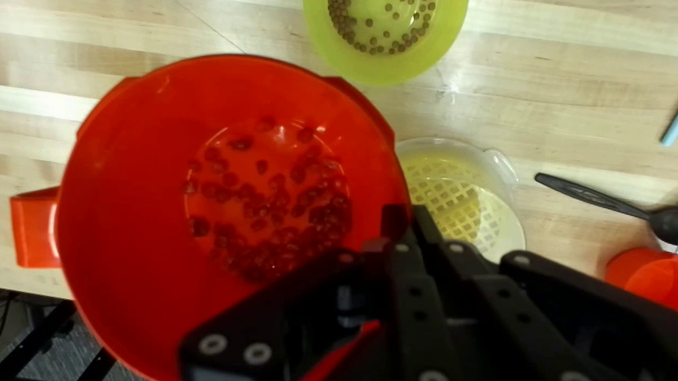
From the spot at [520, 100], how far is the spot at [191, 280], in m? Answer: Approximately 0.311 m.
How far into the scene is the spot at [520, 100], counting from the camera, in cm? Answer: I'd say 35.8 cm.
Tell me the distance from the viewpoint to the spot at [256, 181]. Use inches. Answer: It's 8.0 in away.
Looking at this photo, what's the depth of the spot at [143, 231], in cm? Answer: It's roughly 18.9 cm from the lens.
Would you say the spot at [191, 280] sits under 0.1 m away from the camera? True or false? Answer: False.
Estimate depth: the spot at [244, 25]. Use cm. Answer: The depth is 35.0 cm.
